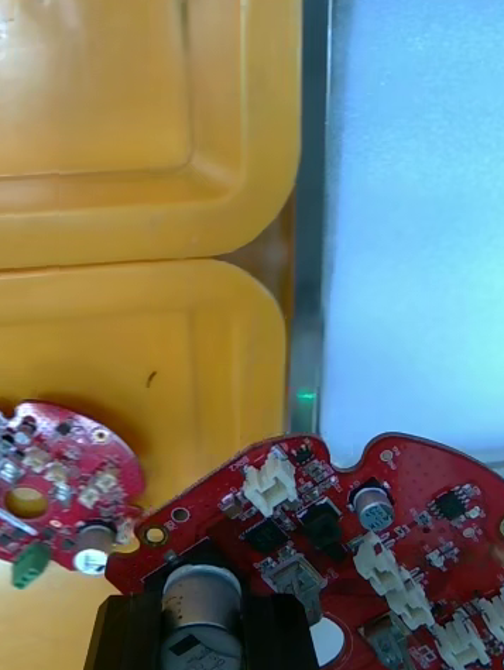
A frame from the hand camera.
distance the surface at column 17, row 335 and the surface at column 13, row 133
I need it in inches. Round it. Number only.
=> 3
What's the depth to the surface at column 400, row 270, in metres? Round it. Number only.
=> 0.24
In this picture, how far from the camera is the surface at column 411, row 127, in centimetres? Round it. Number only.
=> 22
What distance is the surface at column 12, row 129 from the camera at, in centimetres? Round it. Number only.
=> 19
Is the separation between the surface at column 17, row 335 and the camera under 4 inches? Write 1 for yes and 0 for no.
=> 0
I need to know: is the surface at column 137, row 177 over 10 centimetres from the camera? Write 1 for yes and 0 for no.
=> 1
